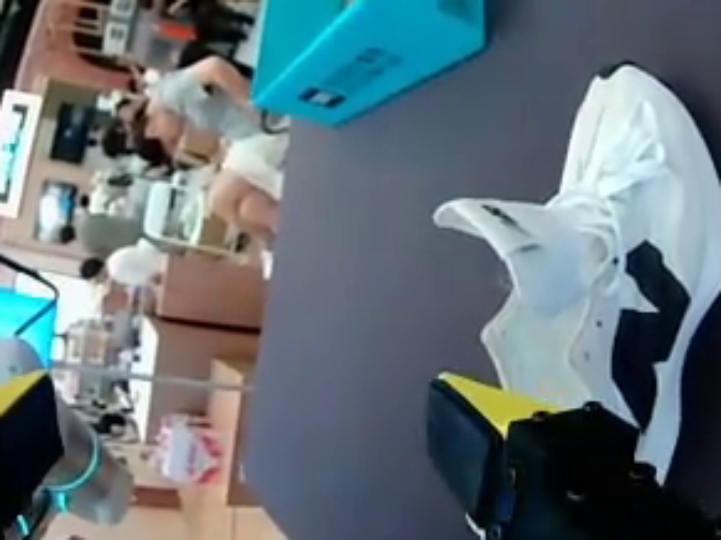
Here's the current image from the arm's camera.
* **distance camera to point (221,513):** 134.9 in
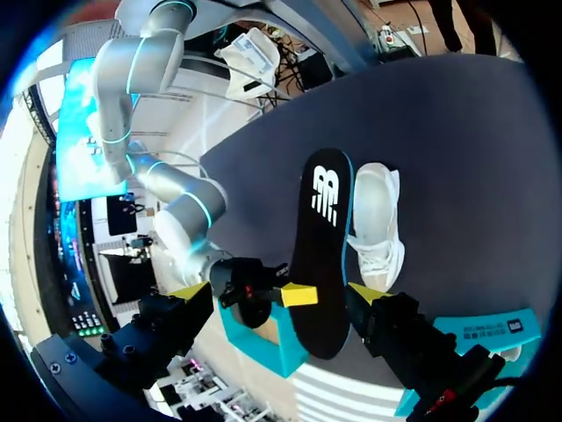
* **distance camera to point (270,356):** 23.7 in
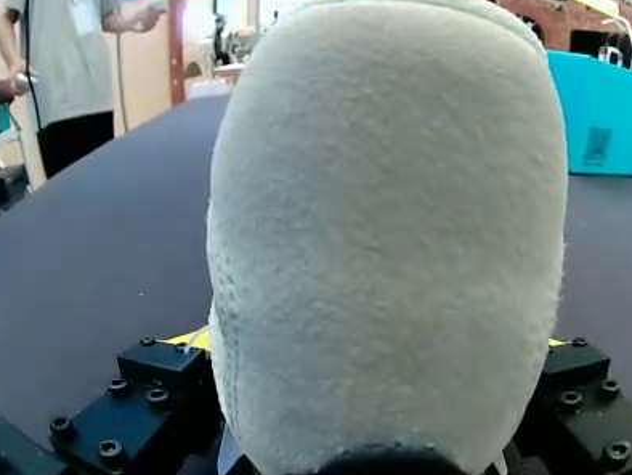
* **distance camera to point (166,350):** 3.1 in
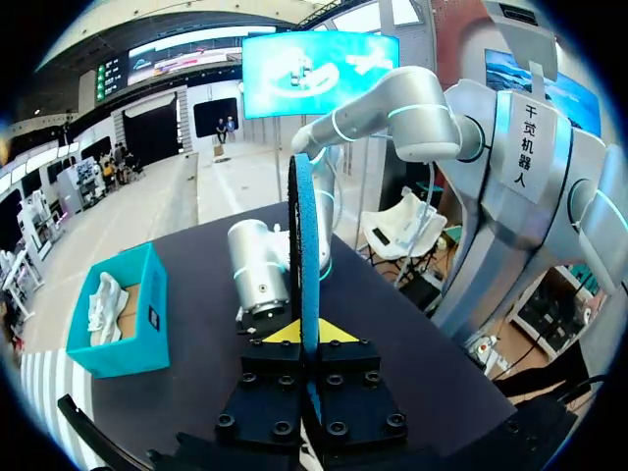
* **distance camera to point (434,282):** 44.3 in
